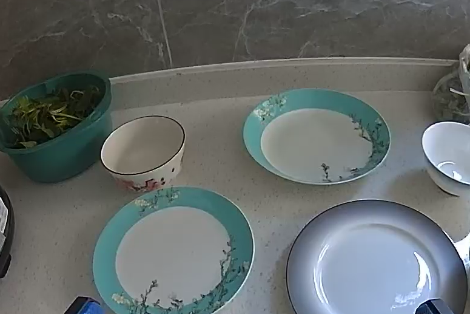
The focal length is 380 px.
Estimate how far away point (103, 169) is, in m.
0.597
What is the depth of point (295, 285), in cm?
43.7
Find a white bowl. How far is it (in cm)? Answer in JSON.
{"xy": [143, 153], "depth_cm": 58.6}
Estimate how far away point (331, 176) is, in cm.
56.4
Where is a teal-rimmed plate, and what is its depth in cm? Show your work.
Location: (308, 136)
Opposite edges: (243, 136), (389, 136)
Size in the image = 389 - 243 = 146 px
Real size ≈ 24.0 cm
Depth = focal length · real size / size in the image = 380 · 24.0 / 146 = 62.5 cm
